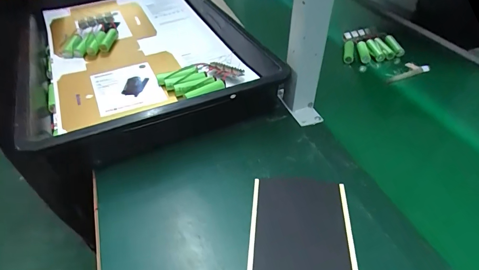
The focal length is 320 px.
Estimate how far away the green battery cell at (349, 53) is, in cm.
64.5
